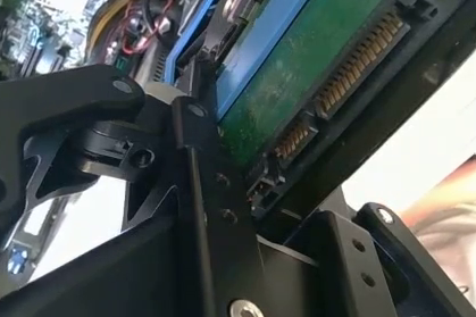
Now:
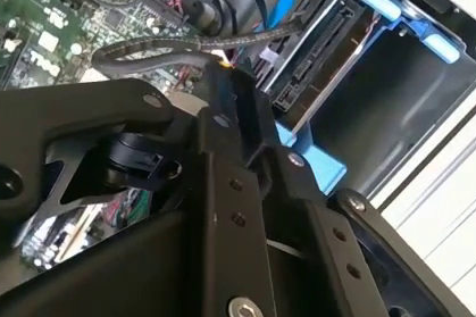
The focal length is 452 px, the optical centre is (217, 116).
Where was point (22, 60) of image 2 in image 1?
out of view
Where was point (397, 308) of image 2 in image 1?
on the gripper
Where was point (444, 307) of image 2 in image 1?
on the gripper
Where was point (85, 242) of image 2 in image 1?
hidden
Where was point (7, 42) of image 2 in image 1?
out of view
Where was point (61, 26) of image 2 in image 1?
out of view
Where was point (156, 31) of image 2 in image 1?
out of view
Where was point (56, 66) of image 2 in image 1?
out of view
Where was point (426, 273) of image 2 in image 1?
on the gripper
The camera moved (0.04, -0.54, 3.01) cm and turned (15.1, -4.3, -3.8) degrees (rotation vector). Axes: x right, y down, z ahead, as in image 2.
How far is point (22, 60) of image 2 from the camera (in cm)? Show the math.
In image 1: out of view, so can't triangulate
Estimated depth ≈ 36.2 cm
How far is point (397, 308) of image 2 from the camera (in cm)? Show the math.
In image 1: it moves with the camera, so can't triangulate
Estimated depth ≈ 10.2 cm
